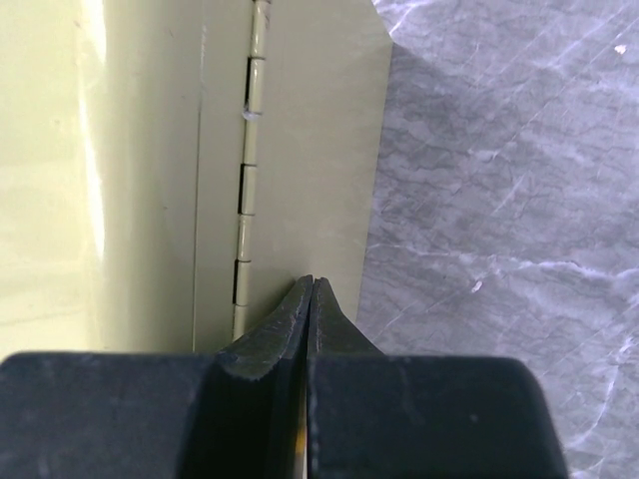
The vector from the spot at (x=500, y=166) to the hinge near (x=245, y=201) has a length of 18 centimeters.
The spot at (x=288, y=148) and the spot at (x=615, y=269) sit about 21 centimeters from each other.
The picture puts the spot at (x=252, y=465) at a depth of 5 centimeters.
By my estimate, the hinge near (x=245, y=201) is 11 centimeters from the camera.
